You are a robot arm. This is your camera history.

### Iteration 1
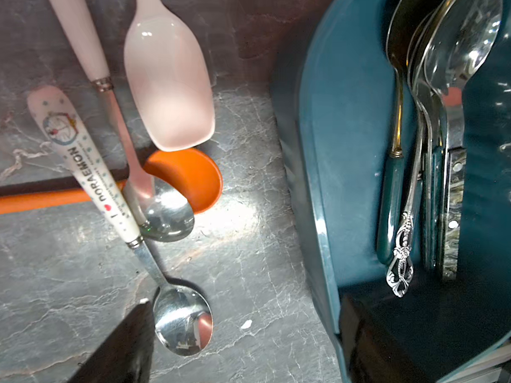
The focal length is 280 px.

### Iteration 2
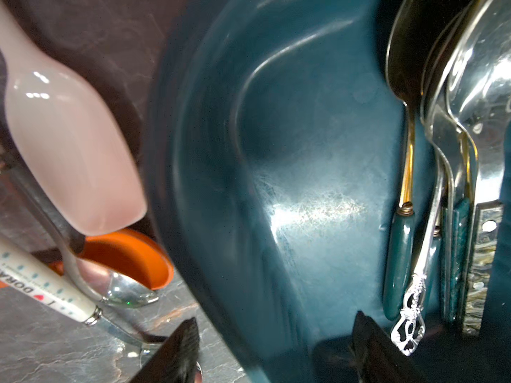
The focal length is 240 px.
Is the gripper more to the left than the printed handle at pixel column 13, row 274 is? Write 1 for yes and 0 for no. 0
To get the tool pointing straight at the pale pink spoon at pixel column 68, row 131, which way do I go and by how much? 7.8 cm left, 6.8 cm up
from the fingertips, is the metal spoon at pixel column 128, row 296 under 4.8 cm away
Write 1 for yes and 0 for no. 0
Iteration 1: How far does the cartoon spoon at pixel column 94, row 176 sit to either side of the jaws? 7.2 cm left
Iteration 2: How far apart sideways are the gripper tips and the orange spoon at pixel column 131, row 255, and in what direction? 7.0 cm left
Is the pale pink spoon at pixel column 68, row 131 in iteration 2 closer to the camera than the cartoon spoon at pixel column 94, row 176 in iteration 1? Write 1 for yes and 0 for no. 1
